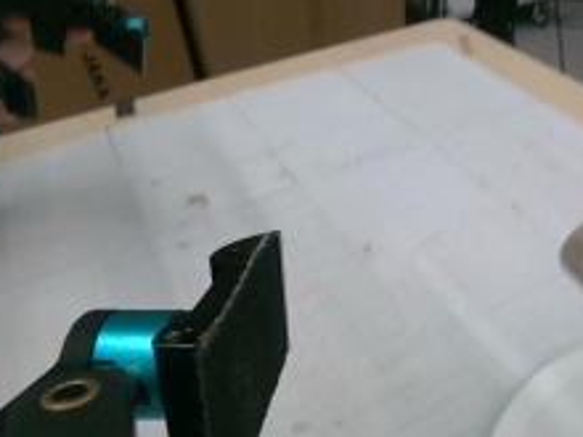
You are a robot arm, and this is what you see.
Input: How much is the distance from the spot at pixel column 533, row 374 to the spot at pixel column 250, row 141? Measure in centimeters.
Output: Somewhere around 34.8cm.
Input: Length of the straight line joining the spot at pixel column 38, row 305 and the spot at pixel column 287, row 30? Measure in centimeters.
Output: Just about 172.5cm.
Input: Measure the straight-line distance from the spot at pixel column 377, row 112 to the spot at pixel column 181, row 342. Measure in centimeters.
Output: They're about 51.9cm apart.
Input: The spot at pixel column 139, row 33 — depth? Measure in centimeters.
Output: About 35.5cm.
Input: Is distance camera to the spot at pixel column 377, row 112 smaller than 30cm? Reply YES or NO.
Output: NO
